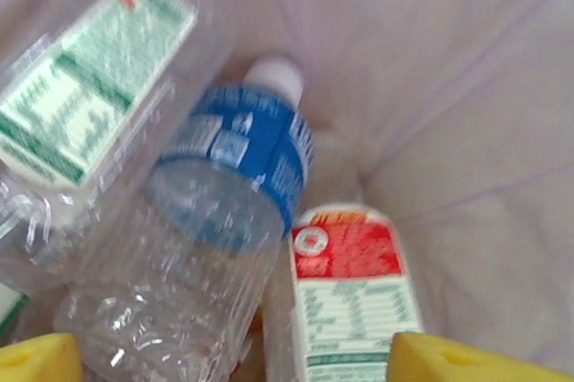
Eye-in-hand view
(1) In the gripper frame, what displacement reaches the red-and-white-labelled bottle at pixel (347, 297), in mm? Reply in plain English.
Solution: Using the gripper's own axes, the move from the fingertips to the red-and-white-labelled bottle at pixel (347, 297) is 42 mm right, 50 mm down and 77 mm forward.
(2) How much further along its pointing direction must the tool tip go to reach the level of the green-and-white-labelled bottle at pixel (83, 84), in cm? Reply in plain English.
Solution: The forward distance from the fingertips along the gripper's pointing direction to the green-and-white-labelled bottle at pixel (83, 84) is 7.8 cm.
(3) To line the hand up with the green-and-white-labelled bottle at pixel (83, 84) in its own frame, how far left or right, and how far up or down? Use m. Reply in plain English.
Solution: The in-plane displacement from the gripper axis to the green-and-white-labelled bottle at pixel (83, 84) amounts to 0.044 m left and 0.029 m up.
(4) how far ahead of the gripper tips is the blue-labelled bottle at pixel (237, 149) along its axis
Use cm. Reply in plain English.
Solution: Ignoring sideways offset, the blue-labelled bottle at pixel (237, 149) is ahead of the fingertips along the tool axis by 11.0 cm.
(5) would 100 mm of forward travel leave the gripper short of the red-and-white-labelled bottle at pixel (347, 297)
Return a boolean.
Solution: False
